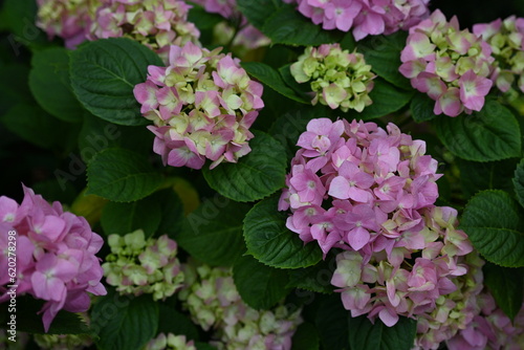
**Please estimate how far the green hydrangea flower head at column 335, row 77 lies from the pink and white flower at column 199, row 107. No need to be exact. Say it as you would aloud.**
one hundred forty-eight millimetres

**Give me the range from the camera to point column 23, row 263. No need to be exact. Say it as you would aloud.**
seven hundred fifty millimetres

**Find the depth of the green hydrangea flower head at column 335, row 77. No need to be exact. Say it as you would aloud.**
nine hundred thirty-five millimetres

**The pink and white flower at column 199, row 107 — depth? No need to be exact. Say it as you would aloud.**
eight hundred seventy-four millimetres

